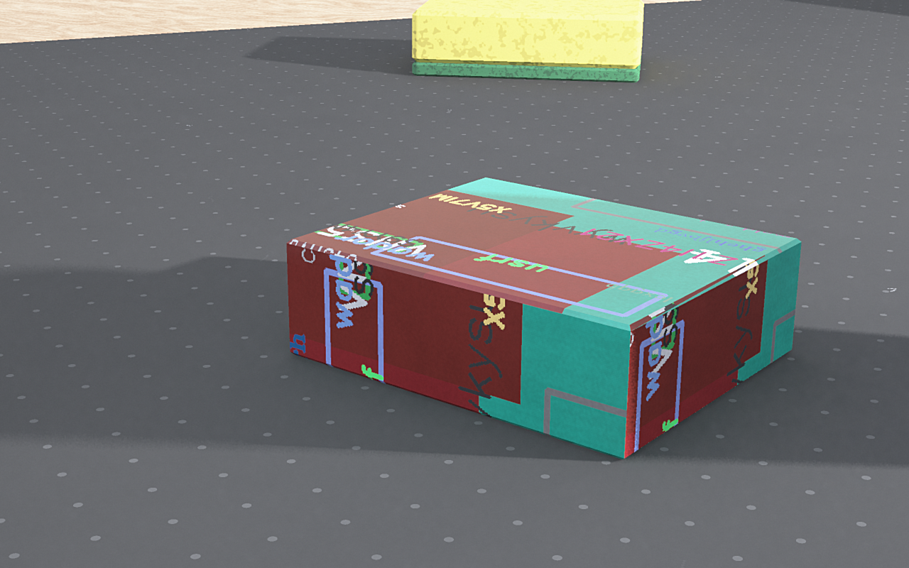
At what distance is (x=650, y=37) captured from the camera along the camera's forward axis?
0.74m

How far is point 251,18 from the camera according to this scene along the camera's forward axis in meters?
4.09

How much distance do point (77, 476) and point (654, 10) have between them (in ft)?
2.17

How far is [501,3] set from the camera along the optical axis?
0.64m

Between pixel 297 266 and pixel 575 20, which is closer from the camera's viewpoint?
pixel 297 266

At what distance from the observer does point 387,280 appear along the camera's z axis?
0.909 ft

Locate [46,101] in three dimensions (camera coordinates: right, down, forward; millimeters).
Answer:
(-166, -74, 564)

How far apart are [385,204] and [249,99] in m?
0.17

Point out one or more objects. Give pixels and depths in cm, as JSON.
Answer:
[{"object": "box", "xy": [546, 308], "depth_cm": 25.4}]

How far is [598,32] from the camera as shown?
1.991 feet

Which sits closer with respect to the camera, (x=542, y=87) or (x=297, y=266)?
(x=297, y=266)

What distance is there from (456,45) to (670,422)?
38.0 centimetres

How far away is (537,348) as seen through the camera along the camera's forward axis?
25.7cm

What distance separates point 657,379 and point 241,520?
8.0 cm

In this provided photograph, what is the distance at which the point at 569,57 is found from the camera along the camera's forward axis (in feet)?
2.01

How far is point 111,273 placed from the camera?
1.159 feet

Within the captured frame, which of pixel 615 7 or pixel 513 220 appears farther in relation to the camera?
pixel 615 7

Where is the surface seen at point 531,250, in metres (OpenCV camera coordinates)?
(0.016, -0.007, 0.286)
